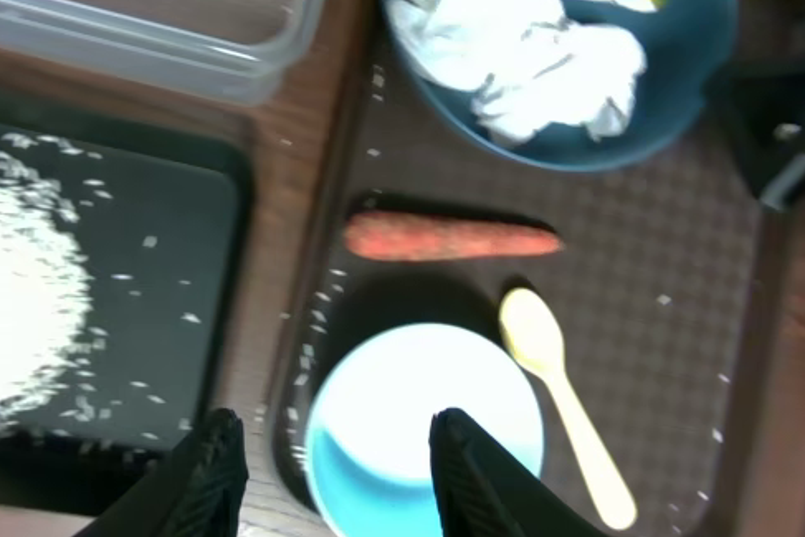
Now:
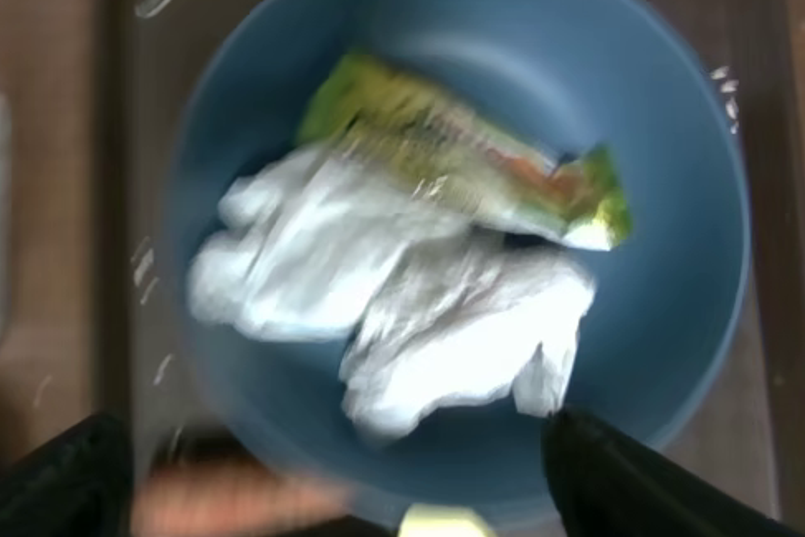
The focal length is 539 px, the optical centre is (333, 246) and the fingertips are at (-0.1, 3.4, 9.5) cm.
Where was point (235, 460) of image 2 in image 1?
[412, 213]
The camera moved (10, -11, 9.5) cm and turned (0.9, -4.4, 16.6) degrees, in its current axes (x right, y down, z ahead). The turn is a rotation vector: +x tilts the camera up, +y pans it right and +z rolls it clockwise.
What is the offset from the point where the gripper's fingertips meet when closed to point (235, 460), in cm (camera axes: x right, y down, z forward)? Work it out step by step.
In image 1: (412, 213)
Lens distortion: small
Corrected for the turn = (412, 213) rotated by (-0.9, 4.4, -16.6) degrees = (442, 194)
Shift in y = 194 − 460 = -266 px
Pixels from centre = 194 − 246 = -52 px
Depth = (focal length × move down − pixels from centre × move ahead) / shift = (539 × (-11) − (-52) × 9.5) / (-266) = (-5929 − (-494)) / (-266) = -5435 / (-266) = 20.4 cm
Right of the camera = (x − centre x) × depth / focal length = (235 − 333) × 20.4 / 539 = -3.7 cm
Down from the camera = (y − centre y) × depth / focal length = (460 − 246) × 20.4 / 539 = 8.1 cm
Offset = (right, down, depth) − fingertips = (-3.7, 8.1, 20.4) − (-0.1, 3.4, 9.5) = (-3.6, 4.7, 10.9) cm
If I closed now, would that point be between the fingertips? no
